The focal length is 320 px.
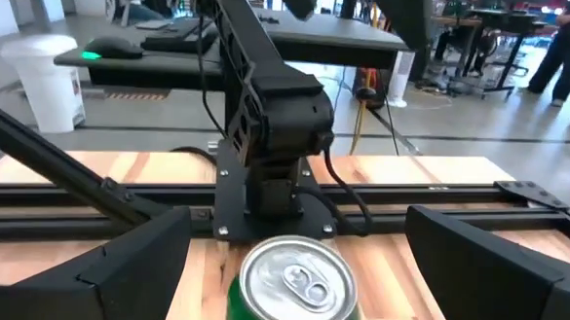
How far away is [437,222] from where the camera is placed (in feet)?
0.297

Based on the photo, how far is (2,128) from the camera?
9.71 inches

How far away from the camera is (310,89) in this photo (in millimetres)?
285

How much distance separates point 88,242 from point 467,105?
166.52 inches

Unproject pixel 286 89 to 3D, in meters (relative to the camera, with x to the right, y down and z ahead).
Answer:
(0.001, -0.061, 0.275)

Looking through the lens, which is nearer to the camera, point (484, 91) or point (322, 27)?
point (322, 27)

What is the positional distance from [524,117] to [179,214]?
437.7cm

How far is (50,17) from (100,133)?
9.980ft

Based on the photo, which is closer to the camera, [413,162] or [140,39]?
[413,162]

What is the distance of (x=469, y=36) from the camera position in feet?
13.723

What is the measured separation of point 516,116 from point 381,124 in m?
1.733

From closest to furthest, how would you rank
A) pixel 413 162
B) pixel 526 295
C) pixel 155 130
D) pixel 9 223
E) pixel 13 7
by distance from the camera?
pixel 526 295
pixel 9 223
pixel 413 162
pixel 155 130
pixel 13 7

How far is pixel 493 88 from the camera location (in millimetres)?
4174

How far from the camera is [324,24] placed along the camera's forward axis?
857 mm

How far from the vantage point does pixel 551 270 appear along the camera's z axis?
0.208 feet

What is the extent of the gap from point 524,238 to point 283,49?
531 mm

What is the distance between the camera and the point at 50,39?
202.2cm

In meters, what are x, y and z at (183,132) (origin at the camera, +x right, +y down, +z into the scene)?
(-0.767, -0.206, 2.358)

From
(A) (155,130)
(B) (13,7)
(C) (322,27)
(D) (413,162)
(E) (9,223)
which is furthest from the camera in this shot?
(B) (13,7)

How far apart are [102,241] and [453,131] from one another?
322.9 cm

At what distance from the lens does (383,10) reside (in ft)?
0.659

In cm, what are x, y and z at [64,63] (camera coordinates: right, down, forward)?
(-46.0, -20.2, 63.8)

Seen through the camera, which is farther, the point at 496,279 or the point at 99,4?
the point at 99,4
